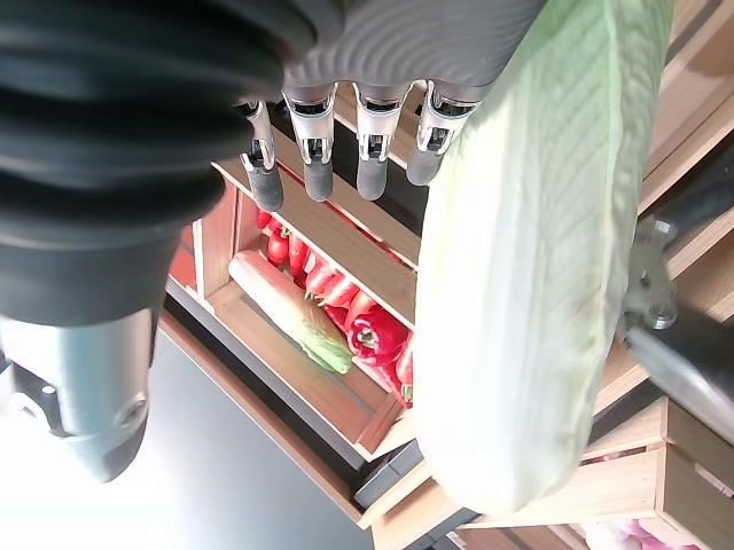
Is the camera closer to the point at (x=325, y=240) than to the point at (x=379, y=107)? No
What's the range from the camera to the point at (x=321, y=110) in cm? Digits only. 12.4
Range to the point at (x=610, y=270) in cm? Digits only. 12.7
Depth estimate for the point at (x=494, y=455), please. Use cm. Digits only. 13.8
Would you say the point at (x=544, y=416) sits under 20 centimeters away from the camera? Yes
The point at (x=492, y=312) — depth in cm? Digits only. 12.8
